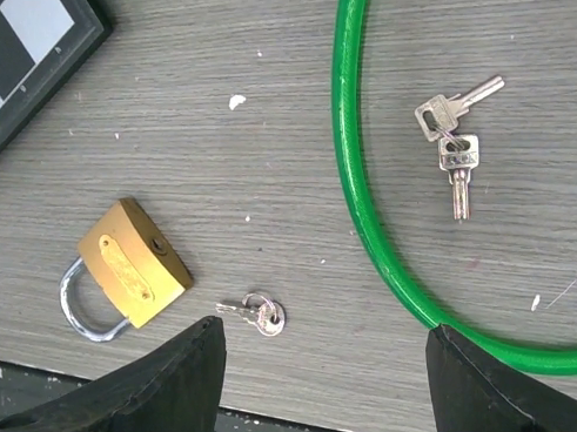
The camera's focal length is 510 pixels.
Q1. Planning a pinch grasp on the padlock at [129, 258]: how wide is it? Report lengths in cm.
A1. 6.4

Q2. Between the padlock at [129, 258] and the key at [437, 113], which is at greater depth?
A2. padlock

